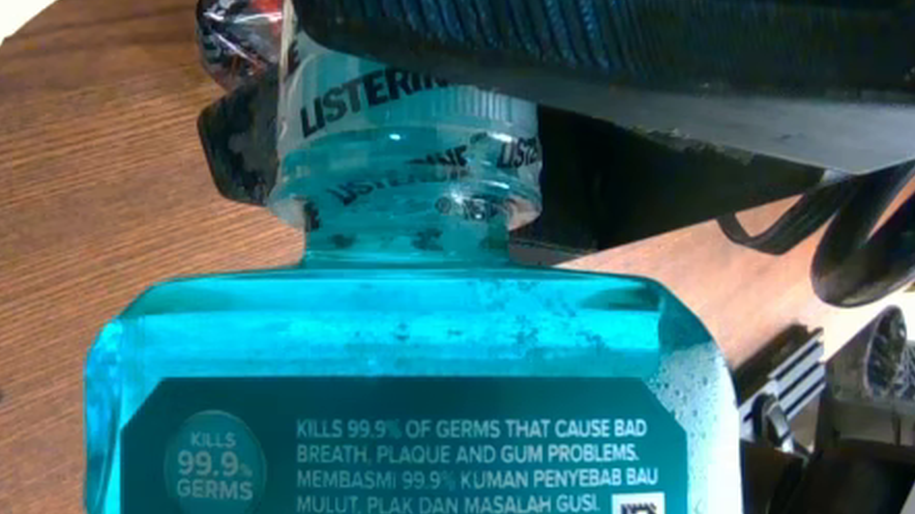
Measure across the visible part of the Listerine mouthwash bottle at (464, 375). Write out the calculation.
True span ≈ 6.9 cm
Opposite edges: (87, 375), (725, 375)
Apparent span = 725 - 87 = 638 px
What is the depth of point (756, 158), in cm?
10.8
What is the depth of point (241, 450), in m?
0.07
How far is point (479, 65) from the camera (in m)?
0.06
